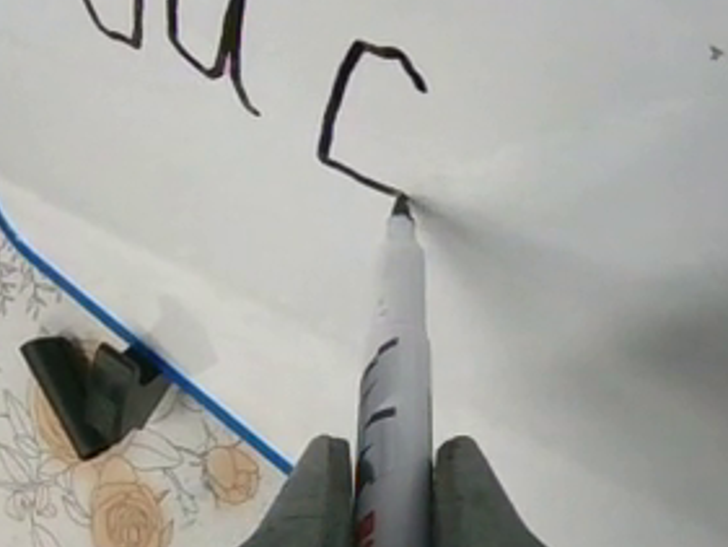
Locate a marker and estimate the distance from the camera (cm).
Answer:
[392,338], 15.9 cm

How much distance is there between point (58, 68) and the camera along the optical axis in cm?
25.4

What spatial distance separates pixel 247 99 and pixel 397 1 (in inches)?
1.99

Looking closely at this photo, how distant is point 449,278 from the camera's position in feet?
0.660

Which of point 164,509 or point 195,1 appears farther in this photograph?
point 164,509

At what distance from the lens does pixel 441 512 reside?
0.382 feet

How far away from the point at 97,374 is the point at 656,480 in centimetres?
20.3

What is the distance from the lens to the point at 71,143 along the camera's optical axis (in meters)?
0.272

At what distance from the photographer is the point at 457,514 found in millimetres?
111

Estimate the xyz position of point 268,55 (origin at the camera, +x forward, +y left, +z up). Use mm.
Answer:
(198, 17, 38)

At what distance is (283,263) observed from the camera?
0.239m

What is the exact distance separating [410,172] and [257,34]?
0.118 ft

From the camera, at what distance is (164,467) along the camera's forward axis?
343mm

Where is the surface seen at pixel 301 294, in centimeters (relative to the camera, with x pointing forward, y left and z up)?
(24.1, 1.3, -0.5)

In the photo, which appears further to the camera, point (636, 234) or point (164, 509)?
point (164, 509)

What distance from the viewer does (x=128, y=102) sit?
0.795ft

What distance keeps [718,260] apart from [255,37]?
8.9cm

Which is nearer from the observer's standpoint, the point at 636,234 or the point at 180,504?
the point at 636,234
